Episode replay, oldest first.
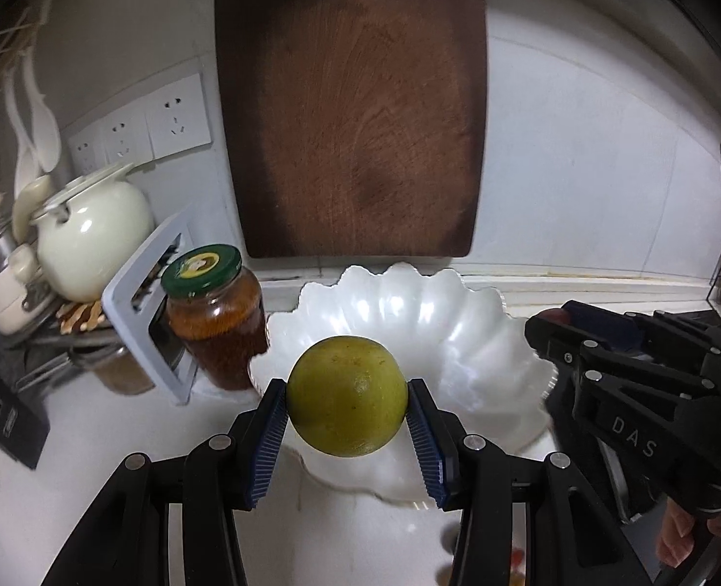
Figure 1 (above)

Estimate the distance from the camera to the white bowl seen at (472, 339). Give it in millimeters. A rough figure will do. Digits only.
337

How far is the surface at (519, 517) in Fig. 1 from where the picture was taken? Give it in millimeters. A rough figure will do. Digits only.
180

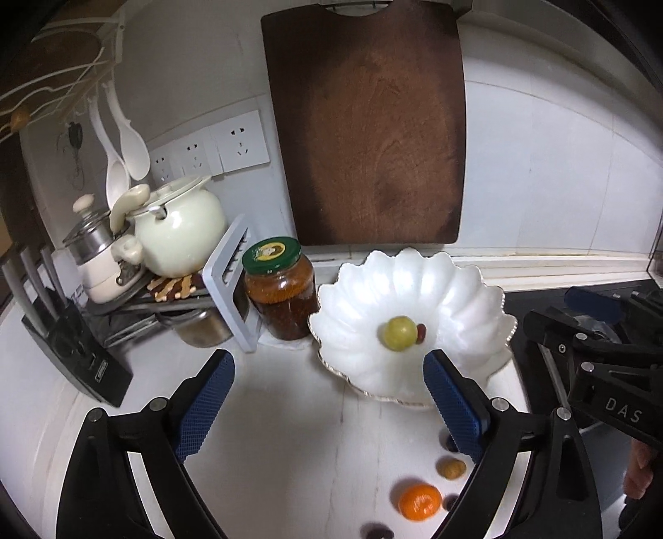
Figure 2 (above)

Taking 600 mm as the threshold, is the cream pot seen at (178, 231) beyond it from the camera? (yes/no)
No.

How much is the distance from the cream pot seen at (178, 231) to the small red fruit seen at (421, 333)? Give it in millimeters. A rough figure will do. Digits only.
368

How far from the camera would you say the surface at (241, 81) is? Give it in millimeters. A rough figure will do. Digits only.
282

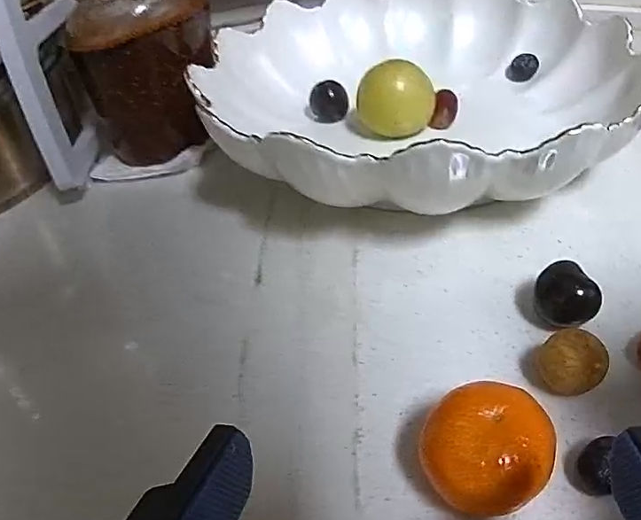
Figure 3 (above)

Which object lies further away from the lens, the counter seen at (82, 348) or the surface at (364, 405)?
counter seen at (82, 348)

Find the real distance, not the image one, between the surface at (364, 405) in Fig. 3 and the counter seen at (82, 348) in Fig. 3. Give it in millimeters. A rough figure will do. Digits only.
150

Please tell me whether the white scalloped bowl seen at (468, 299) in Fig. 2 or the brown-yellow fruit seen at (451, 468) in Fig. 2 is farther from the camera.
white scalloped bowl

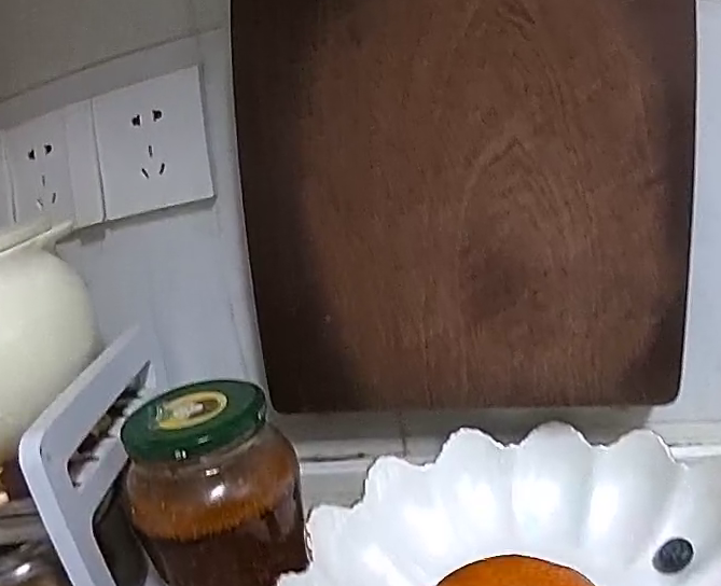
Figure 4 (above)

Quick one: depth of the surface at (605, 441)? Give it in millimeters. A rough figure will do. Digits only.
432

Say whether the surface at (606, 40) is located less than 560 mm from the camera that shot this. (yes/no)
Yes.

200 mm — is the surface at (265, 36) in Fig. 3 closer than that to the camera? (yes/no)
No.

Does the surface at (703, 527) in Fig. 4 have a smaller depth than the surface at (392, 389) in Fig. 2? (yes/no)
No.

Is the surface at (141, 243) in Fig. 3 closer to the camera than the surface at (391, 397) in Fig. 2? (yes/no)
No.

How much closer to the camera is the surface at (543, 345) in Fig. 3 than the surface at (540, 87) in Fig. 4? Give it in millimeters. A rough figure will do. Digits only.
164

